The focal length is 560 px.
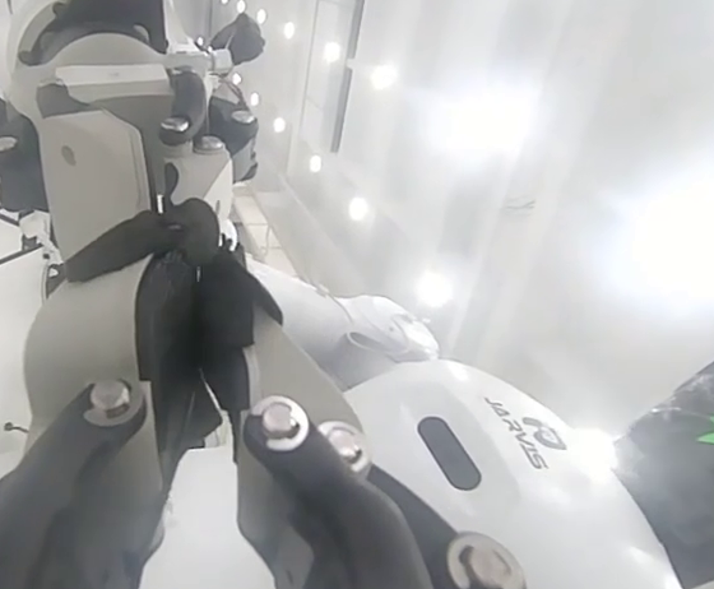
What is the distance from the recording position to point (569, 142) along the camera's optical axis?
3630 millimetres

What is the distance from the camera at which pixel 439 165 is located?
4978 millimetres

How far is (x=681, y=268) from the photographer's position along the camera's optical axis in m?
3.043

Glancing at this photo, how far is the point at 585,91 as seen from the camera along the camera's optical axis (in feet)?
11.336

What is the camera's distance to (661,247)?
10.370 feet

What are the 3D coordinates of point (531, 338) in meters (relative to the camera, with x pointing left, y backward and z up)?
(-1.152, -4.611, -0.306)

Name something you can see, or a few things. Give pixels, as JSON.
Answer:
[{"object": "black zip tie", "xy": [208, 291]}]

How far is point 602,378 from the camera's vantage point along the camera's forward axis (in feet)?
13.420

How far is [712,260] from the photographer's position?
289.8 centimetres

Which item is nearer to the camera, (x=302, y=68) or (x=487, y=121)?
(x=487, y=121)

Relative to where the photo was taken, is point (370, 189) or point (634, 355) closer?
point (634, 355)

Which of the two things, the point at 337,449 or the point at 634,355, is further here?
the point at 634,355

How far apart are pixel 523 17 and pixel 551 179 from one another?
3.350 feet

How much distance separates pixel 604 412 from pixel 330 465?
4.222 metres

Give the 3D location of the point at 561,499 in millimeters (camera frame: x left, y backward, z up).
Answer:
(-132, -456, -142)

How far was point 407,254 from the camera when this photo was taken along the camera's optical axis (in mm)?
5625

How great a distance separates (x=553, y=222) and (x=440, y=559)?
400.8 cm

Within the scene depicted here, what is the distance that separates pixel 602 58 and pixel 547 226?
40.09 inches
